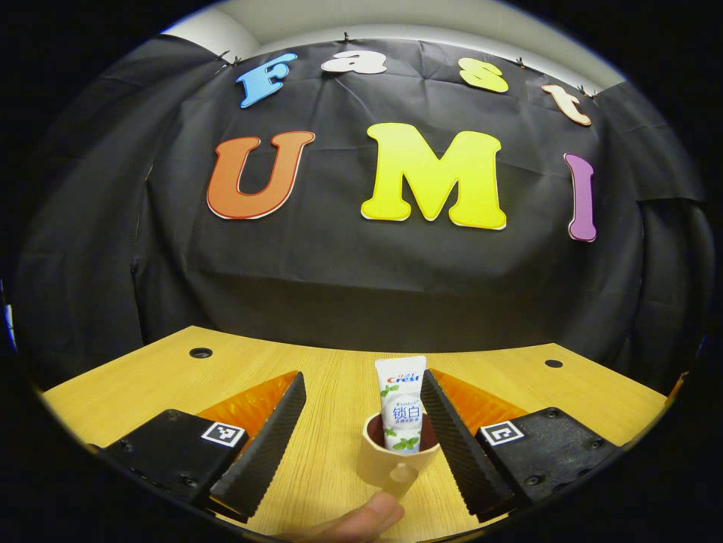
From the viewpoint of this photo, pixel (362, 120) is 51.1 centimeters away.
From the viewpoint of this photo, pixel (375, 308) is 51.1 centimeters away.
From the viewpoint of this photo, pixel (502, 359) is 46.3 centimeters away.
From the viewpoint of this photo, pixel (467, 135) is 48.1 centimeters away.
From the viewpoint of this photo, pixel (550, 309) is 50.4 centimeters away.
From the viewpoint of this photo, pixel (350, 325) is 51.8 centimeters away.
